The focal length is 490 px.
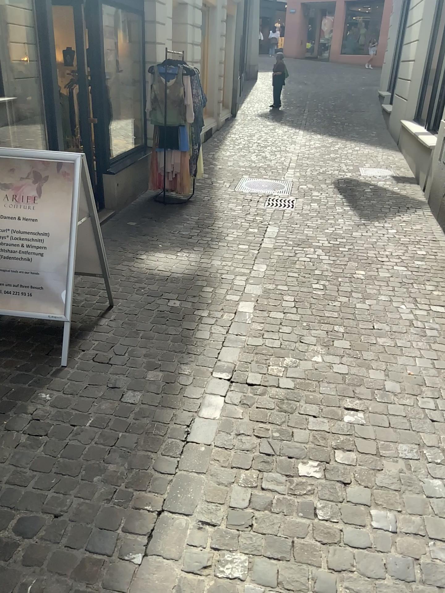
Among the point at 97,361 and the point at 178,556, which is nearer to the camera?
the point at 178,556

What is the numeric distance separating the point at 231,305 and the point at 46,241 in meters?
1.41

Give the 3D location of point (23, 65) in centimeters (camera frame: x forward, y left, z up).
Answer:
(385, 155, 176)

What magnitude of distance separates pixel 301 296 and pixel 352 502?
1997mm

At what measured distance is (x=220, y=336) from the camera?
3156mm

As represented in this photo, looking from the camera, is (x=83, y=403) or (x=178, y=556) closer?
(x=178, y=556)

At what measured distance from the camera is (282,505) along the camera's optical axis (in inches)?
75.4

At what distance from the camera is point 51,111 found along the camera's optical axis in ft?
13.6

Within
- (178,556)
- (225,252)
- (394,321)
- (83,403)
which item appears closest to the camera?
(178,556)

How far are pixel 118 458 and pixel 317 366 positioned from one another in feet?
4.21

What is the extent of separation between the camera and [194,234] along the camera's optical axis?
500 cm

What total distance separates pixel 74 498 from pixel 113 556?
12.3 inches

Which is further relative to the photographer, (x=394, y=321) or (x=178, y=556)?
(x=394, y=321)

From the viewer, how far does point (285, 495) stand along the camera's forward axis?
1.96 metres

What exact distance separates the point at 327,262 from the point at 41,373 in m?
2.75

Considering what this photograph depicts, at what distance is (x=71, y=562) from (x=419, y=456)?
1.50 metres

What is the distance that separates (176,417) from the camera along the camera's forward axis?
7.85 ft

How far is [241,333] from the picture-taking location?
10.5 feet

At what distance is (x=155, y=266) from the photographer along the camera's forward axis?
4.20m

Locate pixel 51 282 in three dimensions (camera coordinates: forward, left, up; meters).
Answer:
(2.71, 0.94, 0.04)

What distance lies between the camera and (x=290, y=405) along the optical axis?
2.50 metres

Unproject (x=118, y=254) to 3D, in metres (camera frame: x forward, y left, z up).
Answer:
(4.39, 0.92, 0.31)

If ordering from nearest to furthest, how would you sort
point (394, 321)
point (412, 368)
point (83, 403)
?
point (83, 403) < point (412, 368) < point (394, 321)
